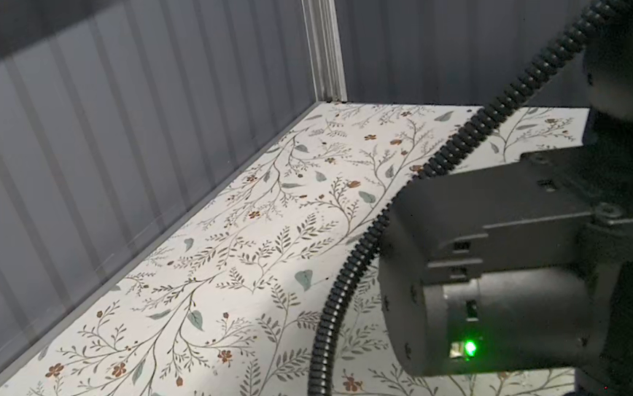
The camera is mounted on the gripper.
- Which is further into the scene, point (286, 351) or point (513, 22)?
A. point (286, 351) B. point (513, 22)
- B
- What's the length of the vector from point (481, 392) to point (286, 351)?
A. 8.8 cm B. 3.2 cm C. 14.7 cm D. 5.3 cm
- C
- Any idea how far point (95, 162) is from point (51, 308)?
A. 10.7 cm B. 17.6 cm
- B
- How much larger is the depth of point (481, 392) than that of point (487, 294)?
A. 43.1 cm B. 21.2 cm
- B
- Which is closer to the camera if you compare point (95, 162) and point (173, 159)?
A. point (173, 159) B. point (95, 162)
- B
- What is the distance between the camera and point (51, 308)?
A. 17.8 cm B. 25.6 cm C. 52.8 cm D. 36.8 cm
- C
